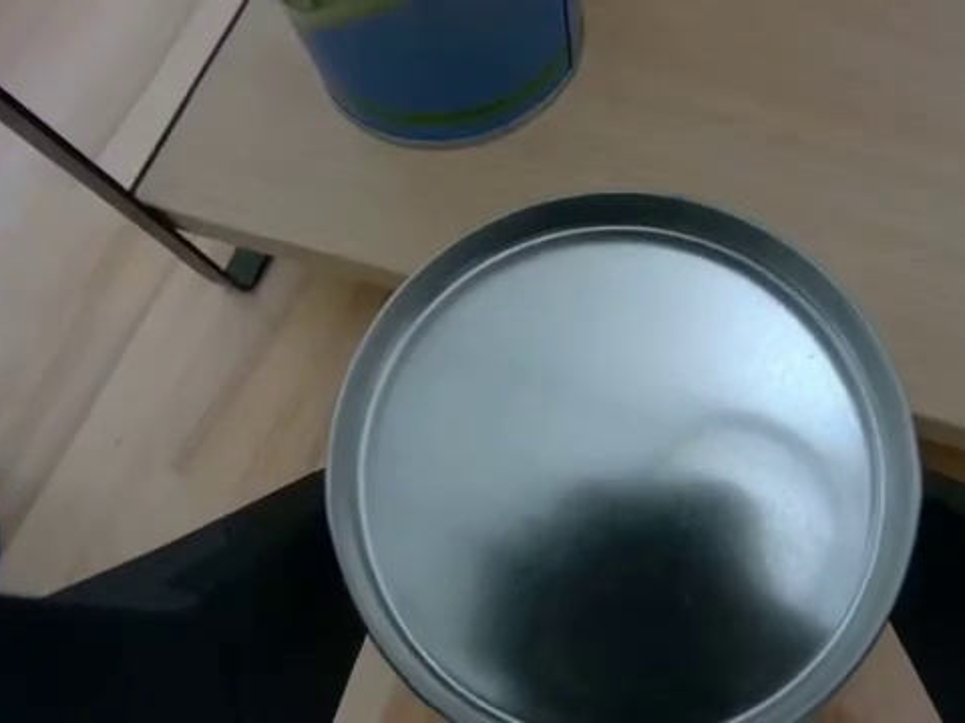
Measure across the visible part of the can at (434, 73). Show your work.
Physical size ≈ 6.0 cm
Opposite edges: (320, 73), (571, 73)
Apparent size = 571 − 320 = 251 px
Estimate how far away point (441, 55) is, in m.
0.134
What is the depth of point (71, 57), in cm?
23.0
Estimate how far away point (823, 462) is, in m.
0.086
